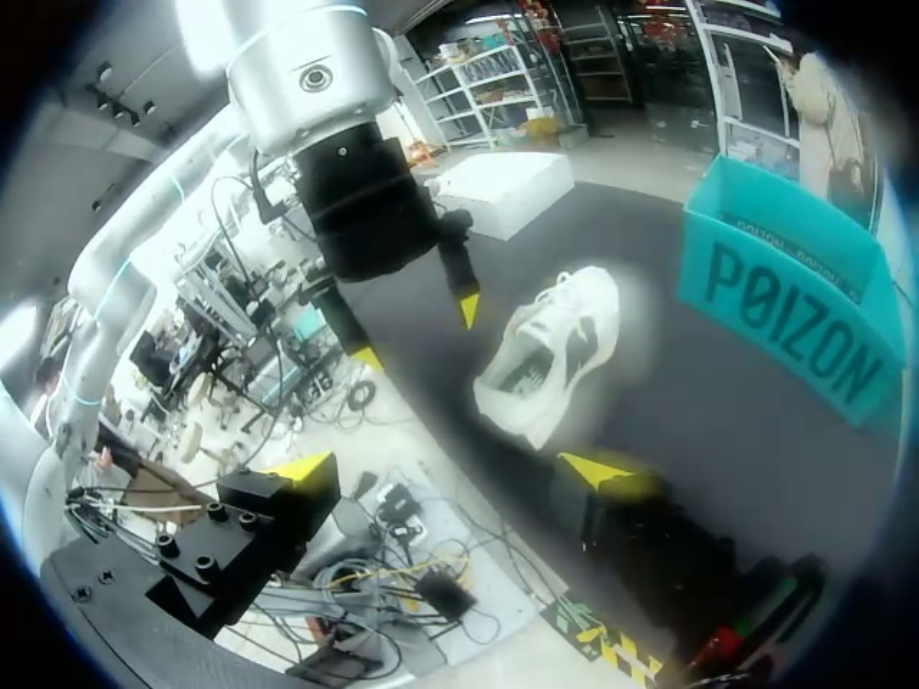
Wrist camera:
Question: Can I get the width of the shoe at (554, 353)?
Answer: 4.7 inches

Question: distance camera the shoe at (554, 353)
Answer: 12.4 inches

